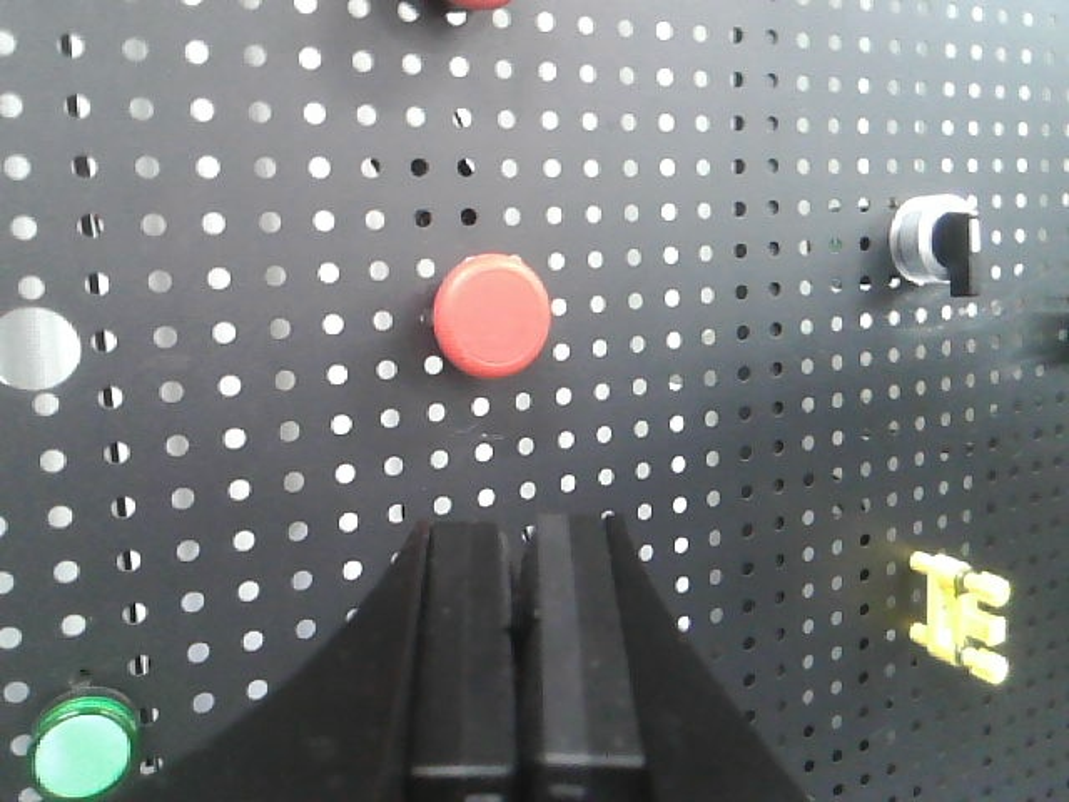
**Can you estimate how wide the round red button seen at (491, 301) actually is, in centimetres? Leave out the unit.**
3.8

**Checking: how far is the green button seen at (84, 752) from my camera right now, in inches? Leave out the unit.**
9.0

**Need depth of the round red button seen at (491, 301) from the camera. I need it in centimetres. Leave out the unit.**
25.5

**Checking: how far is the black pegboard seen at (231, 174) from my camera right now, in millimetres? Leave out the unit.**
241

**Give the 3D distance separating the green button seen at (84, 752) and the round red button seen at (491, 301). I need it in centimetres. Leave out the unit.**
17.1

